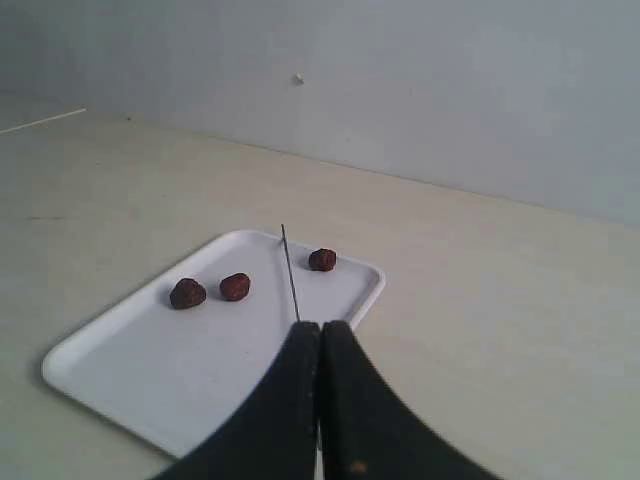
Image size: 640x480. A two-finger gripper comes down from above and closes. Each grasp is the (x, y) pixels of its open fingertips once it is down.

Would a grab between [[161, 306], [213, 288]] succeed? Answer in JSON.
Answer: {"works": true}

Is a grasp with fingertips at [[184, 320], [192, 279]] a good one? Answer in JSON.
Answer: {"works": true}

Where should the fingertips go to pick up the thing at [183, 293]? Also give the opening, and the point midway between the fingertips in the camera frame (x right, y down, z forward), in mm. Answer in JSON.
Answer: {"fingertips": [[163, 318], [208, 279]], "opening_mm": 63, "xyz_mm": [-117, 70, 442]}

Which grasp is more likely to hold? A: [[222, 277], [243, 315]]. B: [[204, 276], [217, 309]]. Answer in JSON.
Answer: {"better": "A", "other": "slips"}

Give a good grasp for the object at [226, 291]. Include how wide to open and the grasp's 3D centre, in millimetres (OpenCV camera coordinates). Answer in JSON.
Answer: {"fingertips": [[211, 285], [256, 306]], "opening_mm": 54, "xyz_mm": [-78, 68, 447]}

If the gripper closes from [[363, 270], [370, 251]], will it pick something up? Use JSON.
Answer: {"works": false, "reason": "misses"}

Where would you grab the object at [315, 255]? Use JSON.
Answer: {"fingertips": [[303, 257], [341, 273]]}

